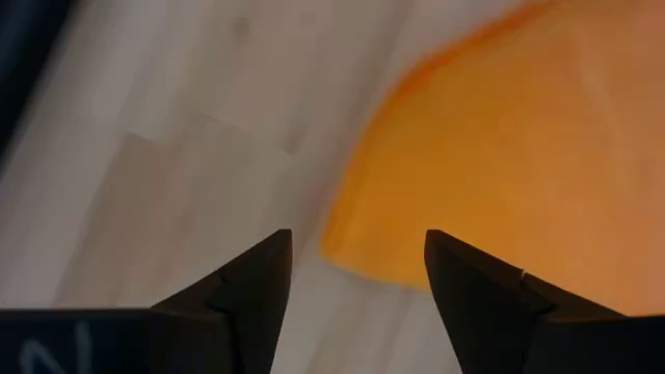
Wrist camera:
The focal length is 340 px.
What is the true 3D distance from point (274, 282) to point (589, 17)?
Around 19.7 centimetres
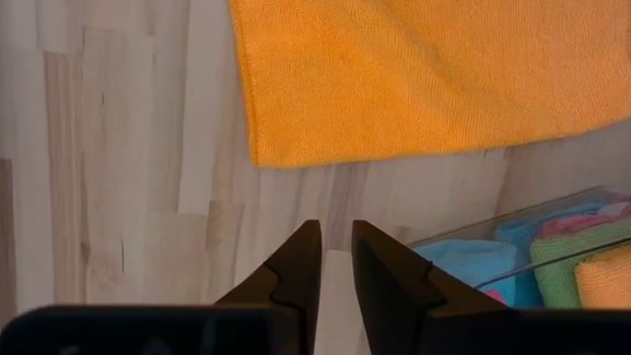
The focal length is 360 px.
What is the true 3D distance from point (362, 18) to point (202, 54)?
Around 11.3 centimetres
